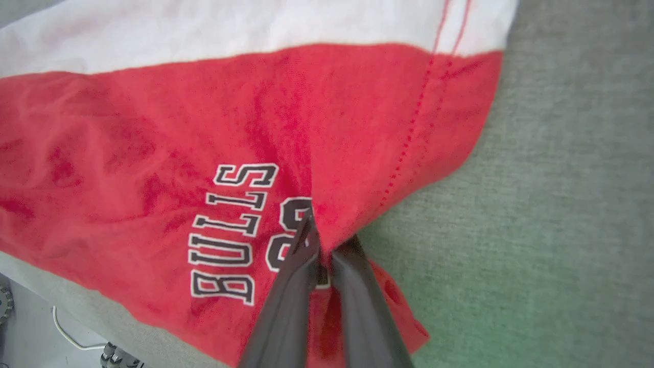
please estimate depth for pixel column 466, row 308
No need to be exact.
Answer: 77 mm
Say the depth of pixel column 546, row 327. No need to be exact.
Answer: 68 mm
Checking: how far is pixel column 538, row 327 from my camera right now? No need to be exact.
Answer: 68 mm
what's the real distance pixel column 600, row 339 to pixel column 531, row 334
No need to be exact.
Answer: 16 mm
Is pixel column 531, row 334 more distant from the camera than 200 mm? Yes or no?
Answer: No
